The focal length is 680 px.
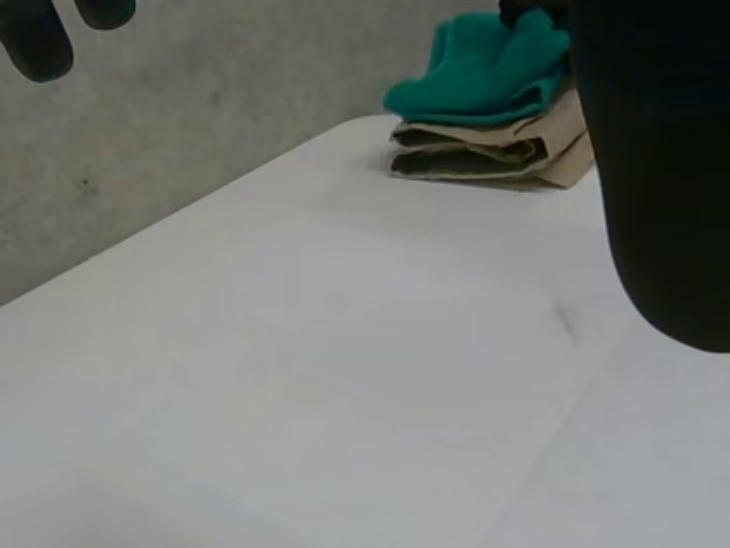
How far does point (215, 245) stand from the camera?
66.2 cm

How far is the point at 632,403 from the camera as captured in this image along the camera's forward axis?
0.358 m

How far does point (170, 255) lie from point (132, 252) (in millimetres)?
64

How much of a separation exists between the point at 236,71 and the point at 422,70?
0.403 m

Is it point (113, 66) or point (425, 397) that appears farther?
point (113, 66)

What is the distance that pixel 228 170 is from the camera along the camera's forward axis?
848mm

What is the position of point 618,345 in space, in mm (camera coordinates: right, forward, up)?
(143, 401, -40)

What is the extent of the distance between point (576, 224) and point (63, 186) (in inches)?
19.69

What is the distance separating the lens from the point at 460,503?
322mm

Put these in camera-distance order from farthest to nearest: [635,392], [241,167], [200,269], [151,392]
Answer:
1. [241,167]
2. [200,269]
3. [151,392]
4. [635,392]

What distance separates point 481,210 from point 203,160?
378mm

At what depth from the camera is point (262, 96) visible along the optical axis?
0.872m

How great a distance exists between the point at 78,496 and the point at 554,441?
0.255m

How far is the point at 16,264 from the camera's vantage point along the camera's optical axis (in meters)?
0.656

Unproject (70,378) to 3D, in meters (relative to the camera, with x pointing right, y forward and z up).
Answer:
(-0.216, 0.489, -0.077)

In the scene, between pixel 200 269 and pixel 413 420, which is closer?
pixel 413 420

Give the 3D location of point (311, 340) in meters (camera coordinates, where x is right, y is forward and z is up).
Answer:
(-0.037, 0.469, -0.045)

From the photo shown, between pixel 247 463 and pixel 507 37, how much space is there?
18.65 inches

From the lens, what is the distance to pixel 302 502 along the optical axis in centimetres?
34.0

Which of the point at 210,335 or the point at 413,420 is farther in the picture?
the point at 210,335

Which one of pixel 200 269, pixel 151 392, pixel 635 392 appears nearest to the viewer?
pixel 635 392

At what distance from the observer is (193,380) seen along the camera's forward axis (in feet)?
1.490

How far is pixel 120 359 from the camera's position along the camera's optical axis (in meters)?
0.498
